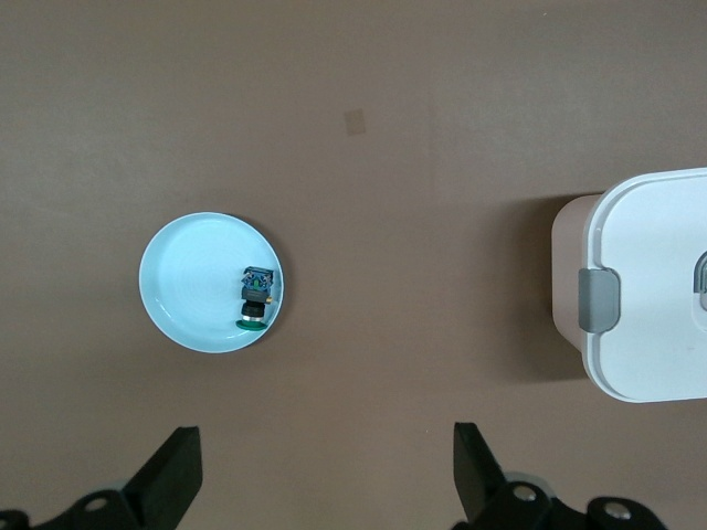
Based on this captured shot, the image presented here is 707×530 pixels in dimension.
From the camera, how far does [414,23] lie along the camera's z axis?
51.7 centimetres

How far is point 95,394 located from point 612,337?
657mm

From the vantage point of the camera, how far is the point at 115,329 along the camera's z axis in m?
0.579

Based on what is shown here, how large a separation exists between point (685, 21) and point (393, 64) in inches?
14.17

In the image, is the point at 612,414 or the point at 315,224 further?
the point at 612,414

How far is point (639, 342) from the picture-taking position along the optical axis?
0.436 m

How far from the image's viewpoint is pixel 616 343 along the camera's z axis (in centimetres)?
43.6

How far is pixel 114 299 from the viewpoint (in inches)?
22.50

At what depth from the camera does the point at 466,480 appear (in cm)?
13.0

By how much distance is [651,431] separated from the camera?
618 millimetres

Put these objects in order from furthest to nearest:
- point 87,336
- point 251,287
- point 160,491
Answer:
point 87,336 → point 251,287 → point 160,491

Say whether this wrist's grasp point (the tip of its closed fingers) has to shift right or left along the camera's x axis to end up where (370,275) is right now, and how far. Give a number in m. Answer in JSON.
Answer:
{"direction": "right", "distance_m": 0.028}

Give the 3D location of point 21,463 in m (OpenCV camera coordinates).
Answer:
(-0.482, 0.278, 0.611)

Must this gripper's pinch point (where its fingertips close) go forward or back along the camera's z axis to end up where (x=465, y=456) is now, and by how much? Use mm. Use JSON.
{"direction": "back", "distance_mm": 34}

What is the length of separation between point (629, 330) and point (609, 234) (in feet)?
0.339

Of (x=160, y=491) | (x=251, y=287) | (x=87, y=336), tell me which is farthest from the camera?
(x=87, y=336)

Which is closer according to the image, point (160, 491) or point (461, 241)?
point (160, 491)

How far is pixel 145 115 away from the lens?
1.739 ft

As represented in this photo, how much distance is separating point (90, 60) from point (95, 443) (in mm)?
516

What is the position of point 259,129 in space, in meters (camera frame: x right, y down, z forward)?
(-0.123, -0.176, 0.536)

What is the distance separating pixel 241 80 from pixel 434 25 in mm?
246

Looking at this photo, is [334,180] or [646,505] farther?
[646,505]

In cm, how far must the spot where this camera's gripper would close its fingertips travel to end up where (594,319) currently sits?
36.5

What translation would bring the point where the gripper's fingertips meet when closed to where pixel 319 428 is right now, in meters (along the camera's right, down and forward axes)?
(-0.043, 0.165, 0.445)

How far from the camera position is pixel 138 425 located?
1.983ft

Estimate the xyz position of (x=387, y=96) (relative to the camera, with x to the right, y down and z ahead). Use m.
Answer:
(0.038, -0.216, 0.531)

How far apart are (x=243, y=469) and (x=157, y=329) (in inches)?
9.40
